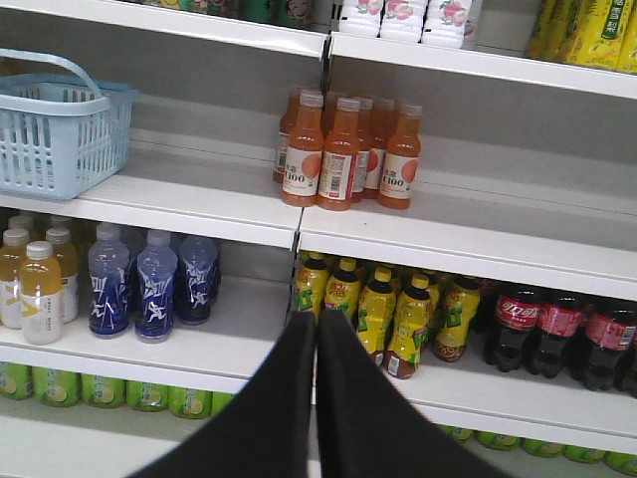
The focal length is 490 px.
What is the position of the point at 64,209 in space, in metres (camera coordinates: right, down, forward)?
(-0.394, -0.022, 0.777)

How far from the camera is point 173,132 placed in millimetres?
1091

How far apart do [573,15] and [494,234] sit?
0.387 meters

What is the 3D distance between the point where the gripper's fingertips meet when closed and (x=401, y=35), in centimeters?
72.1

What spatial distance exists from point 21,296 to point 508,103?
998 mm

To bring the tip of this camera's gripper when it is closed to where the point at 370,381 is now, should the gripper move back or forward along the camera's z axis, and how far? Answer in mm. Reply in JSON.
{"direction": "back", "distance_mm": 36}

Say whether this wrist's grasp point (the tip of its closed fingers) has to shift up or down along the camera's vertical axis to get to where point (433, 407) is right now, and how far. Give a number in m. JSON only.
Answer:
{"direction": "down", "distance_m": 0.300}

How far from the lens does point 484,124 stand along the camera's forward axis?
1.055 meters

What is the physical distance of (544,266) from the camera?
0.793 metres

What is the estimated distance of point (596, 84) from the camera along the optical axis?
0.679 meters

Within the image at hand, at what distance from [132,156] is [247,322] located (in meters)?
0.421

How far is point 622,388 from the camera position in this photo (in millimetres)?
1006

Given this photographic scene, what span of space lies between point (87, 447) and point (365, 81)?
94.6 centimetres

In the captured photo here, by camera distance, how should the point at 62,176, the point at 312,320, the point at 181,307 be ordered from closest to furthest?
the point at 312,320, the point at 62,176, the point at 181,307

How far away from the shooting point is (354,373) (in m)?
0.087

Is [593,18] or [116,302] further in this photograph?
[116,302]

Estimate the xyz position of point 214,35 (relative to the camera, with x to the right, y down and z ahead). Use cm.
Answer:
(-14.0, -26.0, 68.4)

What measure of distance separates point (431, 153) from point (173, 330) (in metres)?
0.659

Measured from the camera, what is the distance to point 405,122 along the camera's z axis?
3.006 ft

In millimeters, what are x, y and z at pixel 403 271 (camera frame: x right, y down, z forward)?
(164, 90, 930)

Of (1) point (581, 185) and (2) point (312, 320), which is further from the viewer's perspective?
(1) point (581, 185)

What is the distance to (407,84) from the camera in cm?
103.6

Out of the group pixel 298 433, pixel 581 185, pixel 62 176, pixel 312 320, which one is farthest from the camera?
pixel 581 185

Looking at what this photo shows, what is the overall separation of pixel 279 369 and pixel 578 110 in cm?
112.4

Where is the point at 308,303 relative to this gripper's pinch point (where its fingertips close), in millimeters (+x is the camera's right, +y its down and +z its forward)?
(-17, 127, 848)

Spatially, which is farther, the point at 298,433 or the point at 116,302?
the point at 116,302

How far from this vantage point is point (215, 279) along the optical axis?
1.076 metres
